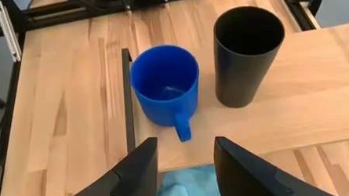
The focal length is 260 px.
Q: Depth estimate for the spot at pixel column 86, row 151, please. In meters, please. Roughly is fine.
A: 0.53 m
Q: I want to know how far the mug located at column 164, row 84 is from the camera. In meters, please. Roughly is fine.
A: 0.39 m
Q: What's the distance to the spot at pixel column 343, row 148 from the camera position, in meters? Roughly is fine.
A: 0.49 m
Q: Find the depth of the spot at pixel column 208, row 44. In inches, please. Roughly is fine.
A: 25 in
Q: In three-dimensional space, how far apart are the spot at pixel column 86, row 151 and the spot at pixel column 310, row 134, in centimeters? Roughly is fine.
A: 41 cm
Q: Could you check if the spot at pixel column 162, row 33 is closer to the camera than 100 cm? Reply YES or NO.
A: YES
